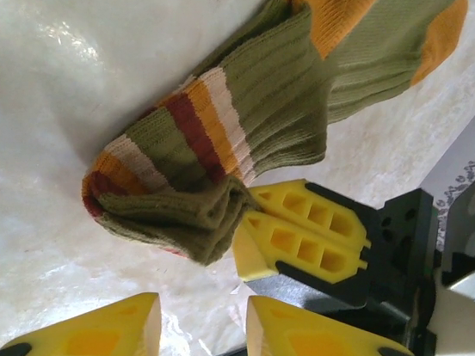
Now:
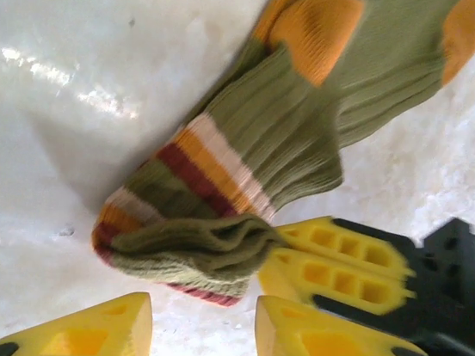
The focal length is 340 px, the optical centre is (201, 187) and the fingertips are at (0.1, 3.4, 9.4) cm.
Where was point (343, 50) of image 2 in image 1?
[353, 27]
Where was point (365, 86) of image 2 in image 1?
[355, 69]
